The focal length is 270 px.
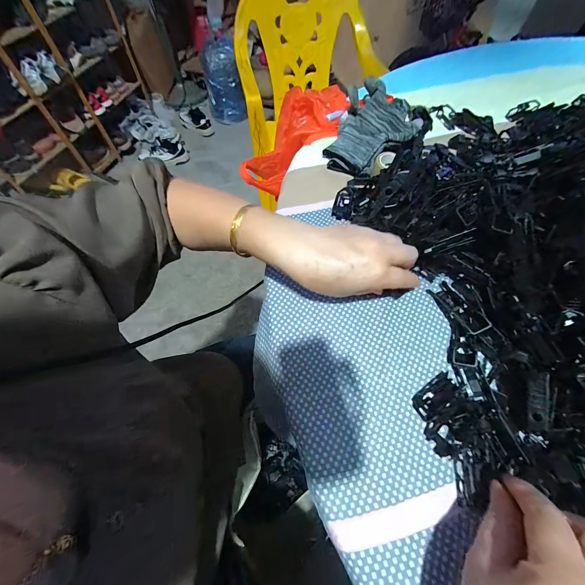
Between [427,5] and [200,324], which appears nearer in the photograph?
[200,324]

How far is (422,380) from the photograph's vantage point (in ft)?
0.81

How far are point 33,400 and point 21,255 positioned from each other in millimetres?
90

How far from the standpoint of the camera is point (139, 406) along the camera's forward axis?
0.24 m

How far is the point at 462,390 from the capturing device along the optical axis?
0.791ft

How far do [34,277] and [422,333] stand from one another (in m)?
0.31

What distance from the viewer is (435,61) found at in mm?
549

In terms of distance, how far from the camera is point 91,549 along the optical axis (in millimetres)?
179

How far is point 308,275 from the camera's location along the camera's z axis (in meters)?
0.23

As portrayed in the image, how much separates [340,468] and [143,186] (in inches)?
12.78

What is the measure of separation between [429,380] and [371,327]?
2.71 inches

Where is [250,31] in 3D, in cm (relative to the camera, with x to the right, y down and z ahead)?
(-30.3, -189.9, 197.8)

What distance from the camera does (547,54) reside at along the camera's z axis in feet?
1.81

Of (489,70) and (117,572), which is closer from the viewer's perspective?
(117,572)

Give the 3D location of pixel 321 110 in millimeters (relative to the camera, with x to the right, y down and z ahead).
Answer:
(49, -304, 455)

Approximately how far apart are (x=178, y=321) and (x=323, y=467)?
1.09 metres

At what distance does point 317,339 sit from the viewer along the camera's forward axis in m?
0.27

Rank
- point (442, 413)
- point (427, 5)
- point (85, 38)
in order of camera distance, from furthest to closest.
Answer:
point (427, 5) > point (85, 38) > point (442, 413)

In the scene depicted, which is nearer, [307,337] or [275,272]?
[307,337]

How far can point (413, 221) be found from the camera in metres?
0.29

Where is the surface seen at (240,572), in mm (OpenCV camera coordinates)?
(-65, 351, 341)

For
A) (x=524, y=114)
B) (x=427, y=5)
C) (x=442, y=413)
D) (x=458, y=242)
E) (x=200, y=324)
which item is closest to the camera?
(x=442, y=413)

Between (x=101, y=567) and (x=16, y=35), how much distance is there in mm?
1947
